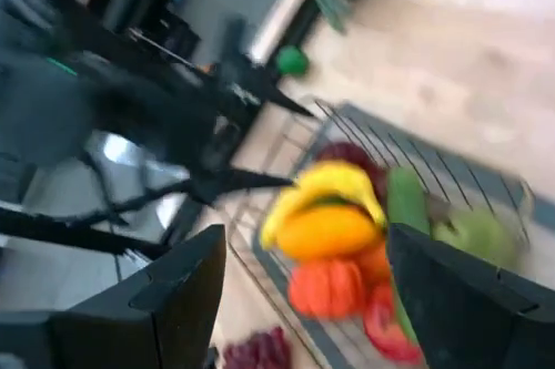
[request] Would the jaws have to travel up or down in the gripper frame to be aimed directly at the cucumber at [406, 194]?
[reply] Down
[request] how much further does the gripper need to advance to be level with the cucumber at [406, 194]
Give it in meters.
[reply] Around 0.217m
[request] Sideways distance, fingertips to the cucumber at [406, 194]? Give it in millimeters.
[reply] 118mm to the right
